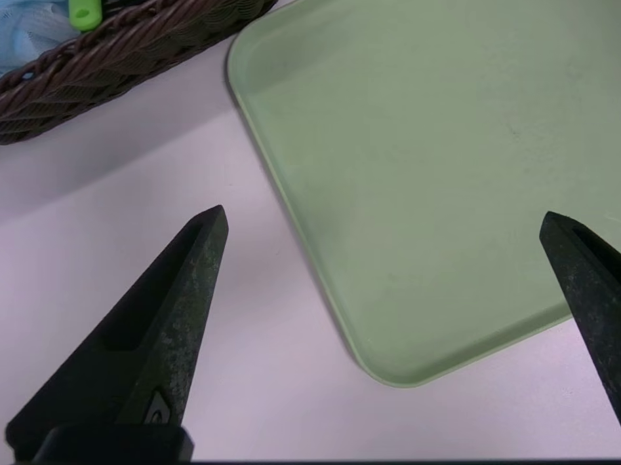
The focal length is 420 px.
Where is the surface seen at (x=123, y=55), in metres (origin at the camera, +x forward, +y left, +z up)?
(0.216, 0.091, 0.086)

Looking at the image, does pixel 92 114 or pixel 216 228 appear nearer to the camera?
pixel 216 228

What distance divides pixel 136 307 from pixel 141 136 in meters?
0.259

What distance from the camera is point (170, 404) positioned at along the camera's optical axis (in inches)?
3.32

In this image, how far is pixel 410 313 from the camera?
280mm

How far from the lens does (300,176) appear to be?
0.965 ft

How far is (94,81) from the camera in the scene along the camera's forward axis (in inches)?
10.40

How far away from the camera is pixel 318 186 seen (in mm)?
292

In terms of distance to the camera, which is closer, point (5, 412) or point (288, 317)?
point (288, 317)

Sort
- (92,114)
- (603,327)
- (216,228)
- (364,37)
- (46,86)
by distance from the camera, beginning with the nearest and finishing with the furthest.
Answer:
(603,327) → (216,228) → (46,86) → (364,37) → (92,114)

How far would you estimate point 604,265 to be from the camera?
0.299 ft

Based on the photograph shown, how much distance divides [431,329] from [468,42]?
0.645 ft

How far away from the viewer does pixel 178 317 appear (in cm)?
8.9

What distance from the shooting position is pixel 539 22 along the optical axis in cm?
27.1

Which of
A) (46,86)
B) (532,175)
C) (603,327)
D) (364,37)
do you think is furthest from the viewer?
(364,37)

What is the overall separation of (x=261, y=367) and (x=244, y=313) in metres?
0.039

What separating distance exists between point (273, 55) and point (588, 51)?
213mm

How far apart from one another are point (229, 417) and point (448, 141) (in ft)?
0.798

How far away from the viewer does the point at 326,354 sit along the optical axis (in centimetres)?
29.0

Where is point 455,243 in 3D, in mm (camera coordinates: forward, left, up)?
(276, -97, -7)

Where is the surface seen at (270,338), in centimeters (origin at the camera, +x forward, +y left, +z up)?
(29.7, 2.7, -7.4)

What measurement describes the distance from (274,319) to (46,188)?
19.4 centimetres

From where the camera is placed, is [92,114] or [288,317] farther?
[92,114]
